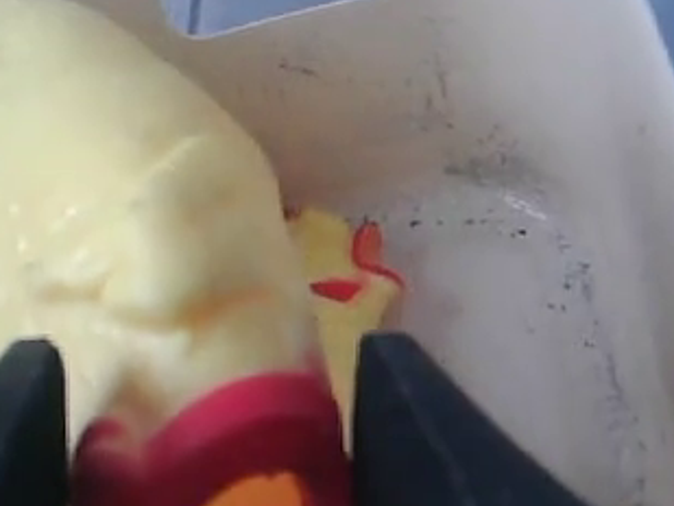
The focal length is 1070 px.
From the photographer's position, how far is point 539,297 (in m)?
0.350

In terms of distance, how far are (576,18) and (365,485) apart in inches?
7.74

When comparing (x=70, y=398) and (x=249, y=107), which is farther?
(x=249, y=107)

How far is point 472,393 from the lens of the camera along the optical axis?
33.7 cm

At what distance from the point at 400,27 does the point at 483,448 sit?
25.8cm

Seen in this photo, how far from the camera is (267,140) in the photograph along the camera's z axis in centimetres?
36.8

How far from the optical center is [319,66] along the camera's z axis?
347 mm

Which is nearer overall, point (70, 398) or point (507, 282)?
point (70, 398)

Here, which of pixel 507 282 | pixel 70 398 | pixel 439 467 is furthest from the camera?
pixel 507 282

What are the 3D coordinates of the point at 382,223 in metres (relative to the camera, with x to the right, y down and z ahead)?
(0.016, -0.010, 0.379)

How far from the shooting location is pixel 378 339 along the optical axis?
116 mm

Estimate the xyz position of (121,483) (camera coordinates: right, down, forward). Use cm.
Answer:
(-2.1, 2.3, 10.8)

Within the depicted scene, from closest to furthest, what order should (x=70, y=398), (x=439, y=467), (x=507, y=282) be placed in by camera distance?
(x=439, y=467), (x=70, y=398), (x=507, y=282)

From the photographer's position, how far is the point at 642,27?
22.4 centimetres

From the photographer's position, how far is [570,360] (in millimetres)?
335

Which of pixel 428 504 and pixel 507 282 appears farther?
pixel 507 282

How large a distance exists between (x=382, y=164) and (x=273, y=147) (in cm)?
3.8

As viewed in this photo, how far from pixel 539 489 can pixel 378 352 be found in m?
0.028

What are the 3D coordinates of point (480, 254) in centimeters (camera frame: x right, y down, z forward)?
(4.7, 0.0, 36.4)

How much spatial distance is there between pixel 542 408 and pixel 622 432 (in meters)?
0.023

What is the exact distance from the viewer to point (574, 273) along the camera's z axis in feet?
1.150

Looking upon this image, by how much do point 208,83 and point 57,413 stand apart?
9.97 inches

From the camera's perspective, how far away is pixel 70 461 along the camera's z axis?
0.375ft
